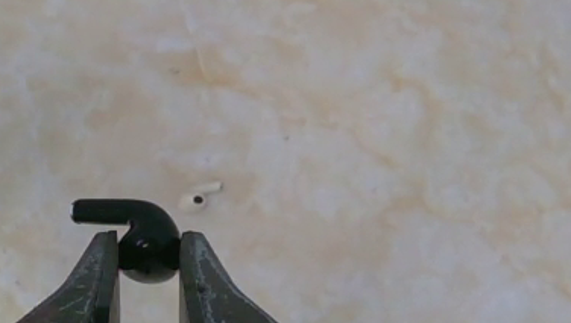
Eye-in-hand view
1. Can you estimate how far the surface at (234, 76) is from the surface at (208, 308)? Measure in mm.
359mm
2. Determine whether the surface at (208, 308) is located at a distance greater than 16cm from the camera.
Nope
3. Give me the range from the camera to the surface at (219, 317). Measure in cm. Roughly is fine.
9cm
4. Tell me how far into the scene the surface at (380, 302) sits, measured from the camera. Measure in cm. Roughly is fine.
43cm
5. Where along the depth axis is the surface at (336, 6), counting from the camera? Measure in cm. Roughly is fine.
48cm
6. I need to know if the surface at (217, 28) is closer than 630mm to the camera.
Yep
